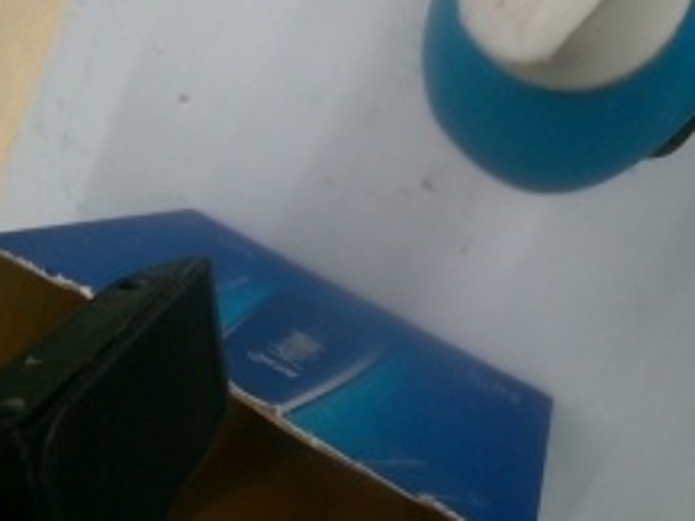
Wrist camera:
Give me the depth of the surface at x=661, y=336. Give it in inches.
14.6 in

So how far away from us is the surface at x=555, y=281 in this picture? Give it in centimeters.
38.6 cm

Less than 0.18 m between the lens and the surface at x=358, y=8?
no

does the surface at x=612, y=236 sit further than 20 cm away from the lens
yes

